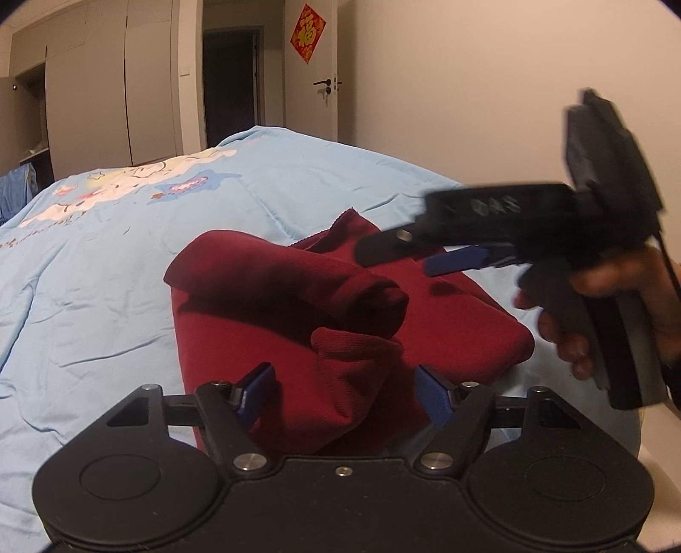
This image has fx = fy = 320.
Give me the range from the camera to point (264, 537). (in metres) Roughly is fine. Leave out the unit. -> 0.04
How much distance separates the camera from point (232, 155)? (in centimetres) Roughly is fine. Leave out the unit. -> 111
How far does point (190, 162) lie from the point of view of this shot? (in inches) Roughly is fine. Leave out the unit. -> 44
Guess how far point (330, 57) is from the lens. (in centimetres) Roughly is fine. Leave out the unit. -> 184
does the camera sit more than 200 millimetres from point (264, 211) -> yes
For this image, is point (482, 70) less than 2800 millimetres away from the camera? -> yes
